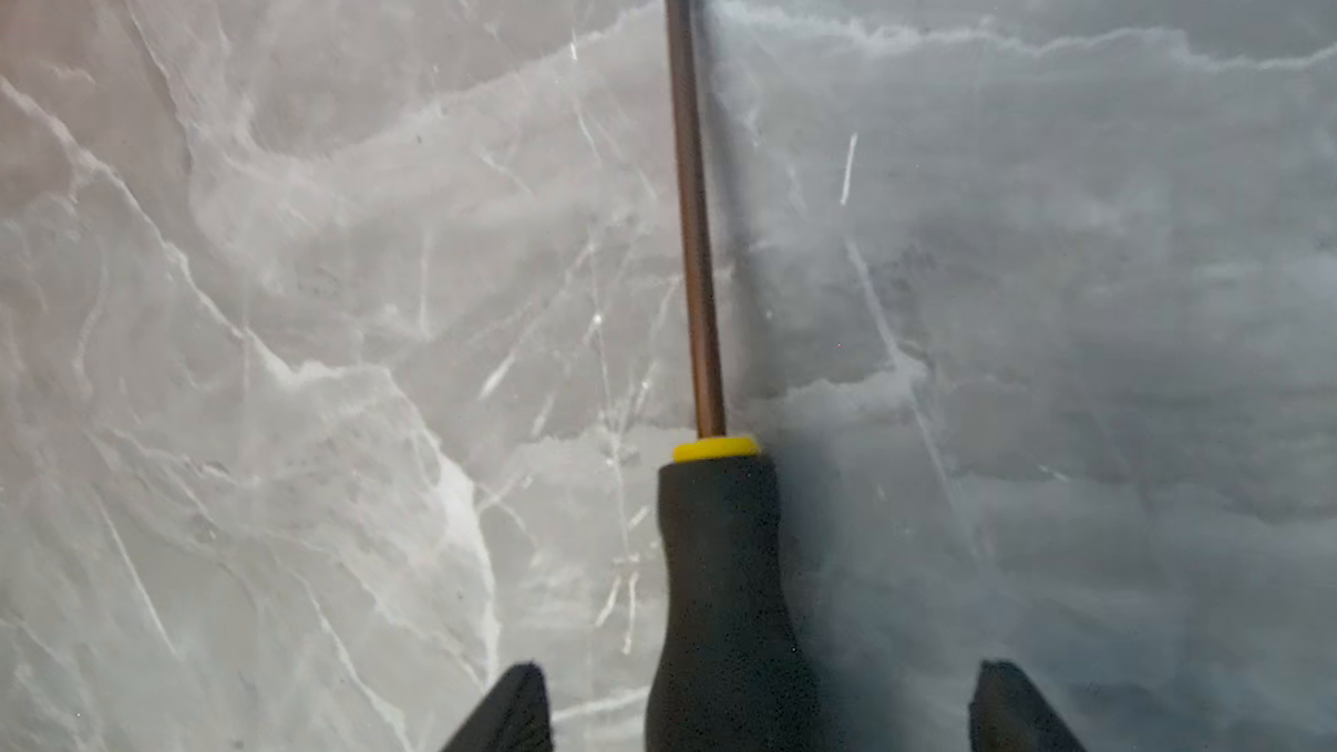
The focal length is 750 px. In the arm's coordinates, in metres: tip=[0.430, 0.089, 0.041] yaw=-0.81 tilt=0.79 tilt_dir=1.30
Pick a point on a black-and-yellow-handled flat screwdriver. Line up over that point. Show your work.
Black-and-yellow-handled flat screwdriver: at (721, 610)
Spot straight below the gripper: (790, 674)
Error right in the picture ≈ -0.010 m
Error up in the picture ≈ 0.008 m
Picture right, in the arm's axes = (cos(yaw), sin(yaw)) = (cos(-0.81), sin(-0.81)) = (0.689, -0.724)
Picture up, in the arm's axes = (-sin(yaw), cos(yaw)) = (0.724, 0.689)
Move = error right × picture right + error up × picture up = -0.010 × (0.689, -0.724) + 0.008 × (0.724, 0.689) = (-0.001, 0.013) m
Target = tip + move = (0.430, 0.089) + (-0.001, 0.013) = (0.429, 0.102) m
Distance to move = √((-0.001)² + 0.013²) = 0.013 m
Lined up to begin with (within 0.02 m)? 0.013 < 0.02, so yes
